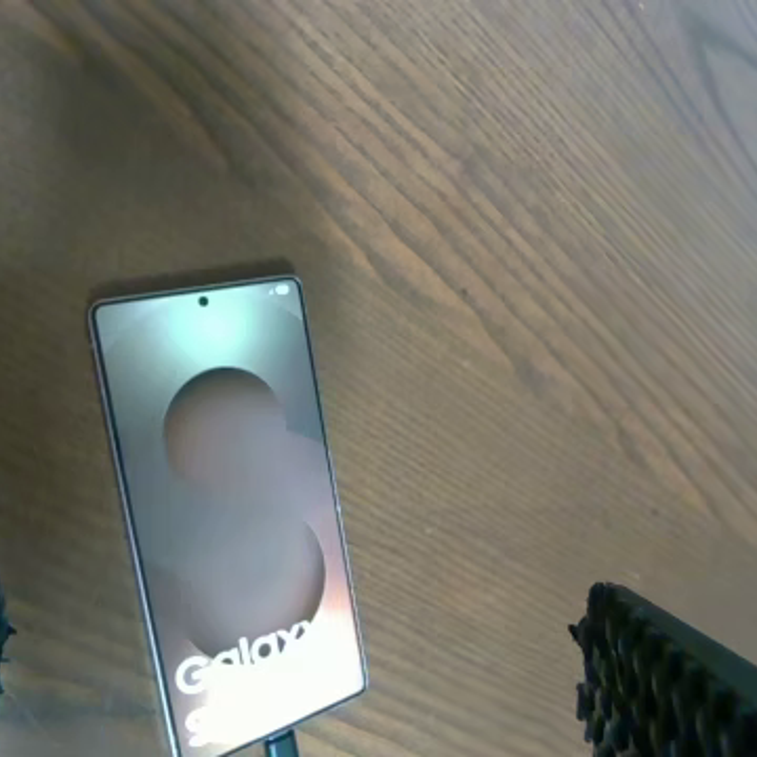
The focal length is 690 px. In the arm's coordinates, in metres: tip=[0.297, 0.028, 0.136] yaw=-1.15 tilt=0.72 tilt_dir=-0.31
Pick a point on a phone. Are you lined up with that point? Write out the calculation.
Phone: pixel (207, 377)
Where the gripper would land if lowered vertically: (76, 504)
Gap right in the picture ≈ 0.040 m
Gap up in the picture ≈ 0.042 m
Picture right, in the arm's axes = (cos(yaw), sin(yaw)) = (cos(-1.15), sin(-1.15)) = (0.408, -0.913)
Picture up, in the arm's axes = (-sin(yaw), cos(yaw)) = (0.913, 0.408)
Move = gap right × picture right + gap up × picture up = 0.040 × (0.408, -0.913) + 0.042 × (0.913, 0.408) = (0.055, -0.019) m
Goal = tip + move = (0.297, 0.028) + (0.055, -0.019) = (0.352, 0.009) m
Length of the move = √(0.055² + (-0.019)²) = 0.058 m
Lined up (within 0.02 m)? 0.058 ≥ 0.02, so no
